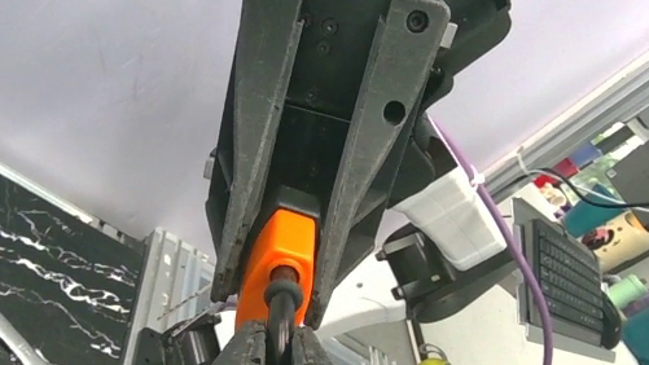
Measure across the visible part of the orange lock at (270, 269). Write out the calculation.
True size ≈ 2.0 cm
Edge pixels: (247, 265), (313, 277)
Apparent size = √((313 − 247)² + (277 − 265)²) = 67 px
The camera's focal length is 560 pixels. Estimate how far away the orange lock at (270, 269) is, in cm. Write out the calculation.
Depth = focal length × true size ÷ apparent size = 560 × 2.0 ÷ 67 = 16.7 cm
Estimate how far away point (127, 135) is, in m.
0.732
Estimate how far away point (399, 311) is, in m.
0.563
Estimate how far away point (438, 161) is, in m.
0.364
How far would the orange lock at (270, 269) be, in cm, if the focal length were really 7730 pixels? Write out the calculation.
Depth = focal length × true size ÷ apparent size = 7730 × 2.0 ÷ 67 = 230.7 cm
